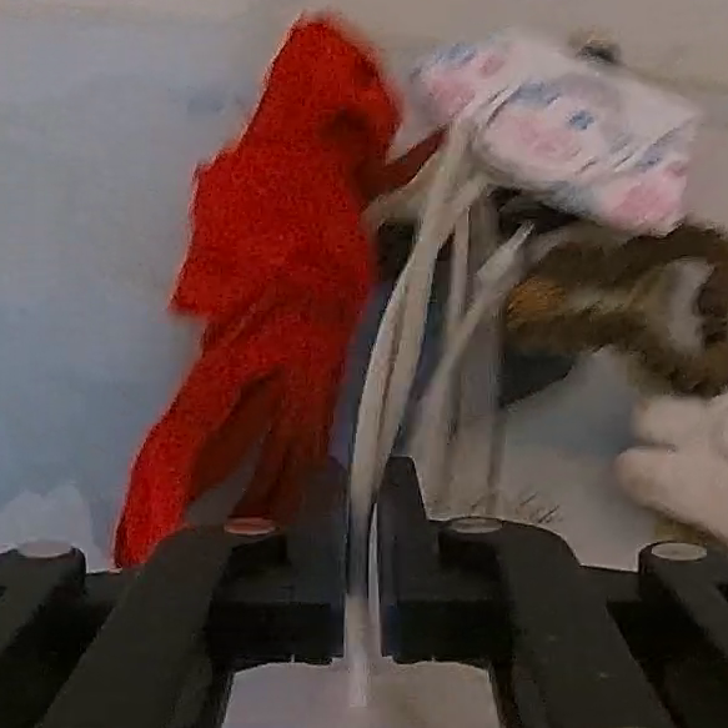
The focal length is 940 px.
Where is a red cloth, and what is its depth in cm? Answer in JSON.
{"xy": [274, 284], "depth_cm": 21.8}
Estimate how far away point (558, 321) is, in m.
0.244
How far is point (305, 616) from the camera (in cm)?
9.3
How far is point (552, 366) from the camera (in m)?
0.254
